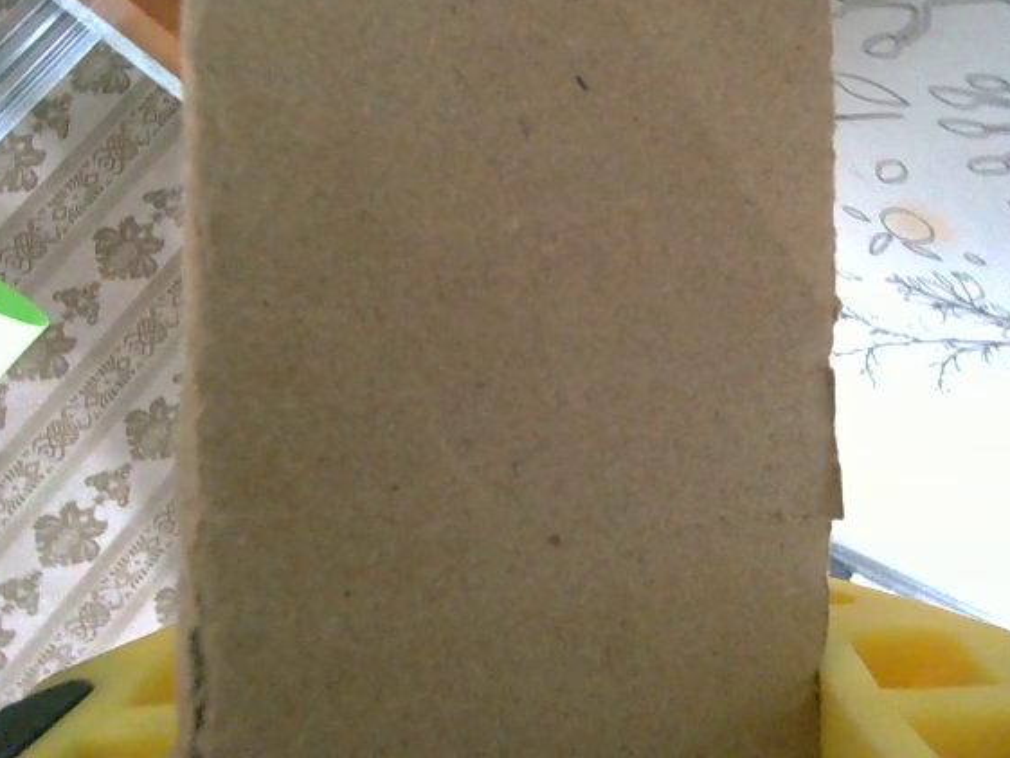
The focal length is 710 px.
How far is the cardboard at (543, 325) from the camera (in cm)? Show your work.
True span ≈ 5.0 cm
Opposite edges: (189, 325), (830, 325)
Span in the image = 830 − 189 = 641 px
Depth = focal length × true span / span in the image = 710 × 5.0 / 641 = 5.5 cm
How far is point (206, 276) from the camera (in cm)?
5.0
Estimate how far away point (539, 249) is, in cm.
5.5
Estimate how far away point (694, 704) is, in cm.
5.8
